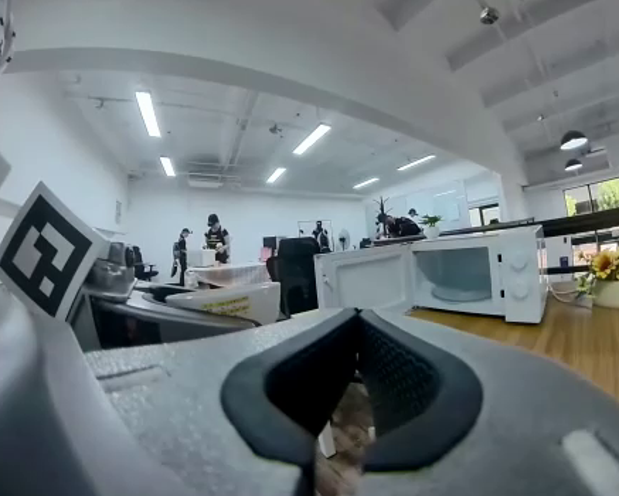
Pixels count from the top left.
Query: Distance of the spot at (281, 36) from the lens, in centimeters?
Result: It's 118.5 centimeters away.
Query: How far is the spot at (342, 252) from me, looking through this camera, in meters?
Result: The camera is 0.624 meters from the spot at (342, 252).
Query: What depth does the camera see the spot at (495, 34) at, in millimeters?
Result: Looks like 1287 millimeters.
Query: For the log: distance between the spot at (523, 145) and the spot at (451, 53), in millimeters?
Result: Around 3584 millimeters.
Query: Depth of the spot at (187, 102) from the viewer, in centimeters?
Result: Looks like 298.4 centimeters.
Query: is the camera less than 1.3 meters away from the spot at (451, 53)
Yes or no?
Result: No
